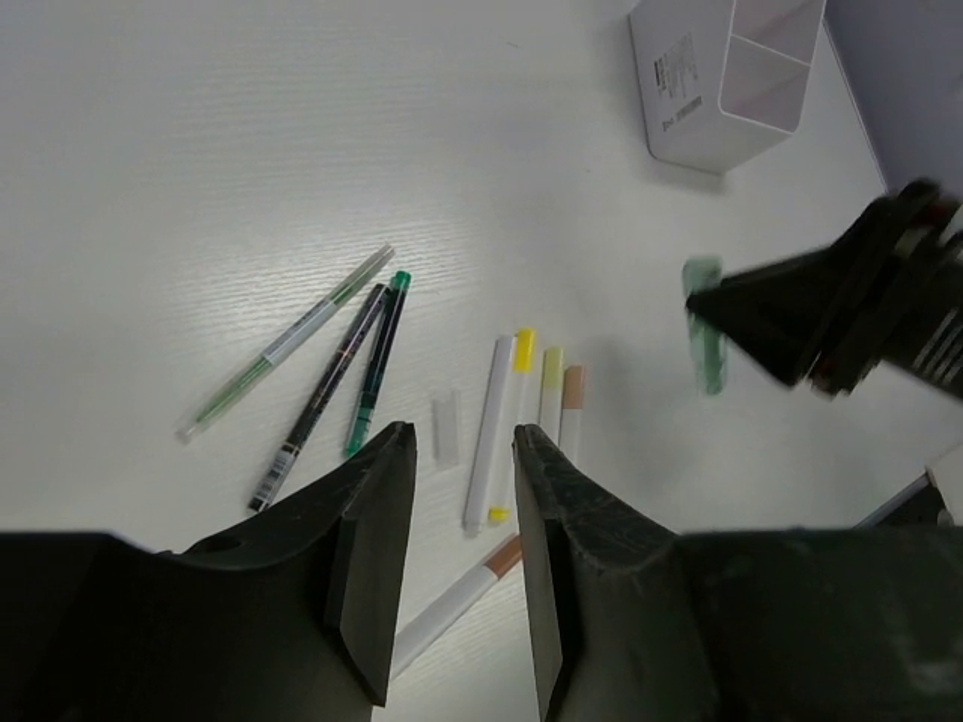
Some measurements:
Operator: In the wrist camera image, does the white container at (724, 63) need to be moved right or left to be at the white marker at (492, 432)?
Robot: left
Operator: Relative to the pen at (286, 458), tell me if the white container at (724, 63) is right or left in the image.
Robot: right
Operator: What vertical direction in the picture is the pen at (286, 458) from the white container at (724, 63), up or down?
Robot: down
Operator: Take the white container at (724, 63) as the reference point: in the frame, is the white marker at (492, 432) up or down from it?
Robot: down
